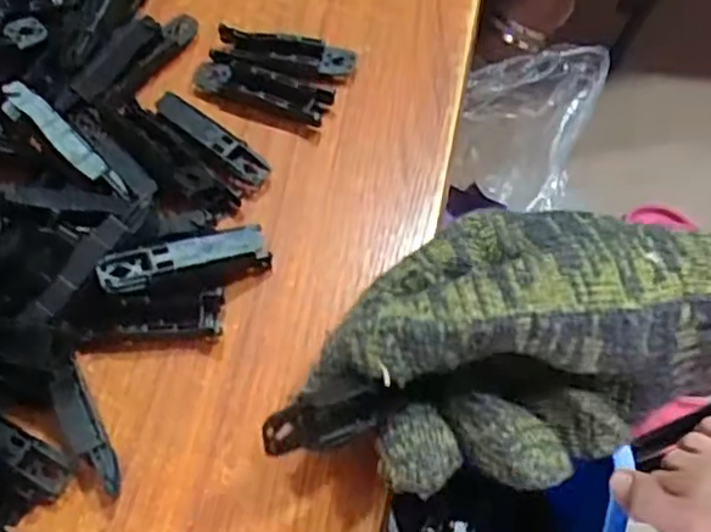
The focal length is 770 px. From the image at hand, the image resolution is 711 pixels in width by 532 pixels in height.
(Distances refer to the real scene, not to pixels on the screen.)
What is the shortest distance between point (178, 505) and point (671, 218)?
2.832 ft

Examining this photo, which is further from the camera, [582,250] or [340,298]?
[340,298]

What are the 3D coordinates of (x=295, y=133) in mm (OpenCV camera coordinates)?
(-27, -58, 338)

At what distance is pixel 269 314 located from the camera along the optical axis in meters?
0.297

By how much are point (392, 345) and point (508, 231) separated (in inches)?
2.15

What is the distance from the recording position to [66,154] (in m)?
0.308

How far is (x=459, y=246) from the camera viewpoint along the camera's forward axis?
25.3 cm

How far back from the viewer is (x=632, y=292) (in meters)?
0.231

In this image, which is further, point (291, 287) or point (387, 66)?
point (387, 66)

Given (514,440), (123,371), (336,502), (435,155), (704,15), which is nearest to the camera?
(514,440)

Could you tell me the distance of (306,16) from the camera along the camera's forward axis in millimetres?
370

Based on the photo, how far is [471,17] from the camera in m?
0.362

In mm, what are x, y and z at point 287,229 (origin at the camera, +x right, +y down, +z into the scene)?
(-28, -15, 314)

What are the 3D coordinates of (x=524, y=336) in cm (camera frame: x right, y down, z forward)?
(5.0, 2.1, 23.0)

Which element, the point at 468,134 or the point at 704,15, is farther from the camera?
the point at 704,15

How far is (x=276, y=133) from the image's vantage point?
33.9 cm

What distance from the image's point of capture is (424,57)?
355mm

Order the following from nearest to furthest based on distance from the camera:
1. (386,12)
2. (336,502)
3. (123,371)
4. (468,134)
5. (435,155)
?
(336,502)
(123,371)
(435,155)
(386,12)
(468,134)

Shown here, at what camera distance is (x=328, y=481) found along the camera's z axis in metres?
0.267

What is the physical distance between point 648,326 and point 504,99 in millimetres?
642

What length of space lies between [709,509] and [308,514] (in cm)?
27.2

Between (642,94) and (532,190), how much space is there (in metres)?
0.367

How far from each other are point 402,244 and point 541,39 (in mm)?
849
